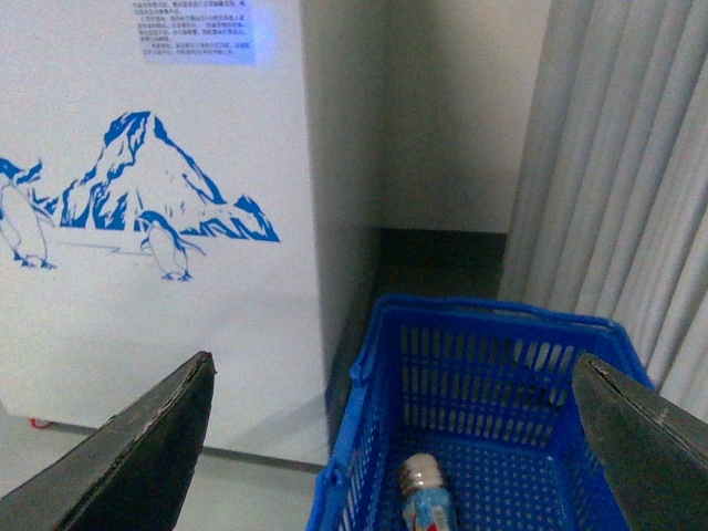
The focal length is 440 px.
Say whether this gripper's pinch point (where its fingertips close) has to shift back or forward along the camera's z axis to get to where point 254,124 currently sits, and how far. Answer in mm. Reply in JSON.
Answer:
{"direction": "forward", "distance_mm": 240}

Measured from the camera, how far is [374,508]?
0.573m

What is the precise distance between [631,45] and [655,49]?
0.059 meters

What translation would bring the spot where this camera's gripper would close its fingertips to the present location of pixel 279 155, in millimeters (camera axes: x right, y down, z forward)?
(-68, -115, 252)

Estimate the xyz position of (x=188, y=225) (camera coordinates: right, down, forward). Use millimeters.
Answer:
(-150, -41, 398)

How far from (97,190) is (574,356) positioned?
53.4 centimetres

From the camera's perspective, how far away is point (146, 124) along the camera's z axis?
353 mm

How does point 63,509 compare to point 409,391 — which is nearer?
point 63,509

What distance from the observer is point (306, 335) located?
0.451 metres

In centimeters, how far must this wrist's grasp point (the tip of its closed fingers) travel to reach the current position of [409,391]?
59.0

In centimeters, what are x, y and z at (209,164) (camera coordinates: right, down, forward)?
(-12.0, -8.8, 36.3)

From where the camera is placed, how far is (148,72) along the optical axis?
0.331 meters

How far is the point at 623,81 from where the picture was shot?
0.520 meters

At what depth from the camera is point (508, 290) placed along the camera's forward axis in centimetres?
112.1

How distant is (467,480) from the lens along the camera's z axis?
2.051ft

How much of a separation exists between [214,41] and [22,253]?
0.310 meters

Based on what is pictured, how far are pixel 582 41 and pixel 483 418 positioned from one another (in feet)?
2.055

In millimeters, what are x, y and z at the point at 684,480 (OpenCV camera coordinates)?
(53, 34, 71)

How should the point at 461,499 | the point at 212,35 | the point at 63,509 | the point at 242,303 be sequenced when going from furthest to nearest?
the point at 461,499
the point at 242,303
the point at 212,35
the point at 63,509

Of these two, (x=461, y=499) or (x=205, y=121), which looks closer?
(x=205, y=121)

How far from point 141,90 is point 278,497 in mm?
548

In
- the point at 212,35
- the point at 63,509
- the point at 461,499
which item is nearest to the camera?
the point at 63,509

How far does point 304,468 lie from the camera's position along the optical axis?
65.9 cm

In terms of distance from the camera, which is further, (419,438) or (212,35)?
(419,438)

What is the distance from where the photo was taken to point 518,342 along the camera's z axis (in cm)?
58.2

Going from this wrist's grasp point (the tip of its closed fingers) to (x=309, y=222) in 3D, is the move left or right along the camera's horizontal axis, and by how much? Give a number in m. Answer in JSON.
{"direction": "left", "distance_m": 0.047}

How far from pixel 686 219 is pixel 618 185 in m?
0.138
